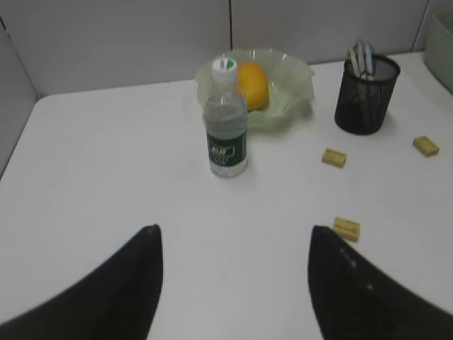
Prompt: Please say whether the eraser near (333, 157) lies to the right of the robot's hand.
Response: yes

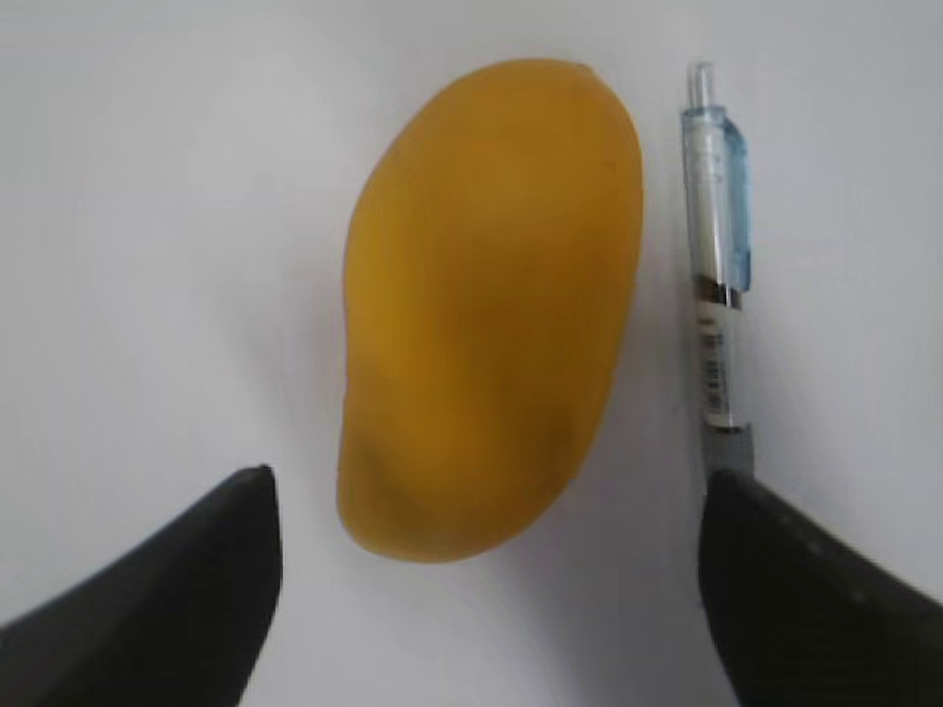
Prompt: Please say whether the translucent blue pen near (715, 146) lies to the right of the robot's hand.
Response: yes

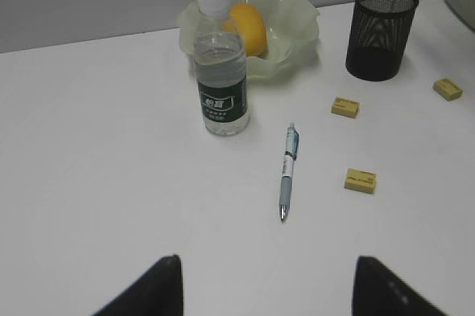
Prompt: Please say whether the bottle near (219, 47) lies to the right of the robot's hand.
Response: no

